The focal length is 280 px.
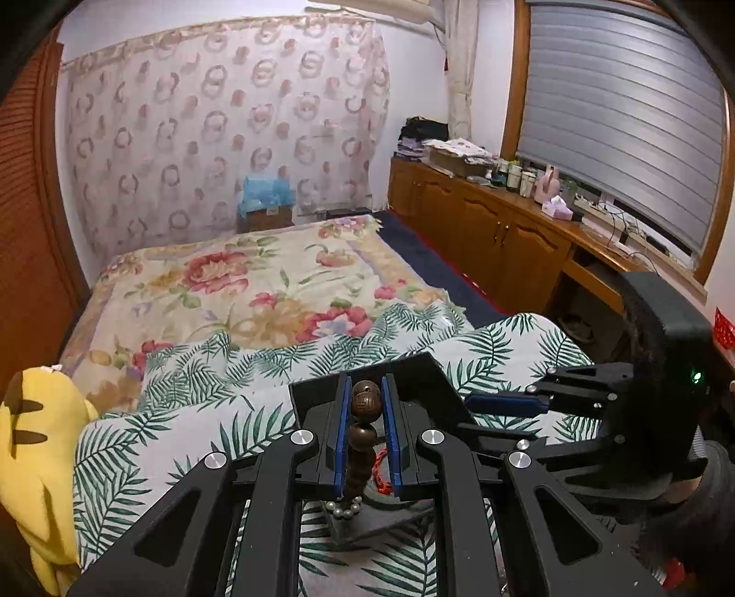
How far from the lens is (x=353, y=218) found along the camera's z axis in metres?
1.373

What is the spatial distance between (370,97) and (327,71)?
1.195 feet

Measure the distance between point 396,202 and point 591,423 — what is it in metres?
2.113

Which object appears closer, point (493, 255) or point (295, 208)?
point (493, 255)

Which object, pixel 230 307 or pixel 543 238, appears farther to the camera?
pixel 543 238

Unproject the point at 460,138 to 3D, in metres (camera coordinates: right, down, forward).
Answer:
(0.657, -1.211, 1.619)

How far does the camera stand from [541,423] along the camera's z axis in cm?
25.3

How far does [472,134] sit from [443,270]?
4.594 ft

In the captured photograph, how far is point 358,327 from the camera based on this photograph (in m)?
0.739

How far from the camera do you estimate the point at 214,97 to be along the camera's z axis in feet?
3.842

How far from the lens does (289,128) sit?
5.061 feet

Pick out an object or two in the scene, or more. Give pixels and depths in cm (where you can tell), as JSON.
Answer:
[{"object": "yellow plush toy", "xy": [37, 459]}, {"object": "wooden cabinet", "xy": [487, 230], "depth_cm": 141.0}, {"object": "floral quilt", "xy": [257, 285], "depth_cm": 89.4}, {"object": "grey window blind", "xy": [620, 120]}]

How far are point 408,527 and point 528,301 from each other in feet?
4.525

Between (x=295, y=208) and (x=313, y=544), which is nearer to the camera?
(x=313, y=544)

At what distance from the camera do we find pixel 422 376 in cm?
25.5

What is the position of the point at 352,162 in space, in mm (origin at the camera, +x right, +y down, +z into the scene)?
(-101, -1092, 1850)

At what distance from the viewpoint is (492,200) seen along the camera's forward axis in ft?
4.349

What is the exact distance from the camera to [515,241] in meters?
1.264
